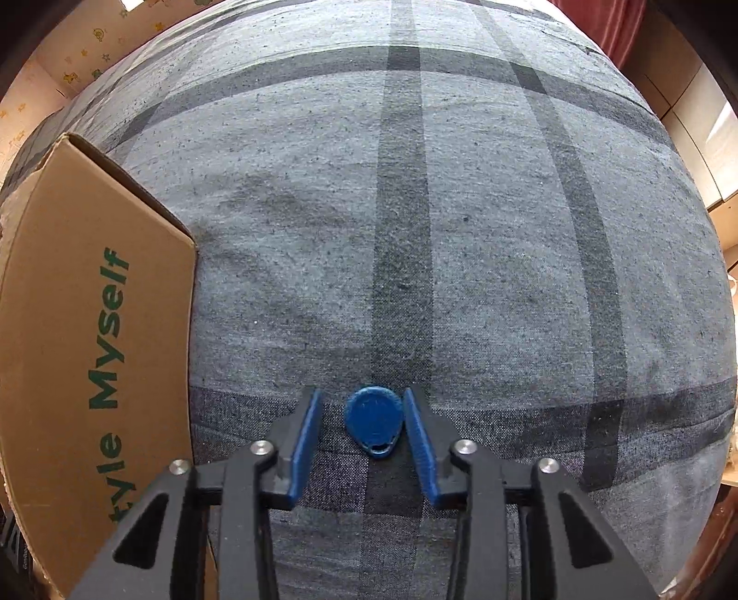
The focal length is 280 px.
1. I'd like the distance from the camera to the spot at pixel (475, 378).
11.7 centimeters
2. I'd like the distance from the camera to the spot at pixel (433, 390).
11.9 centimeters
3. I'd like the distance from the camera to the spot at pixel (193, 258).
14.0 centimeters
4. I'd like the distance from the camera to the spot at pixel (184, 243).
13.0 centimeters
5. I'd like the distance from the camera to the spot at pixel (480, 91).
14.9 centimeters
6. I'd like the distance from the camera to the spot at pixel (510, 386).
11.4 centimeters
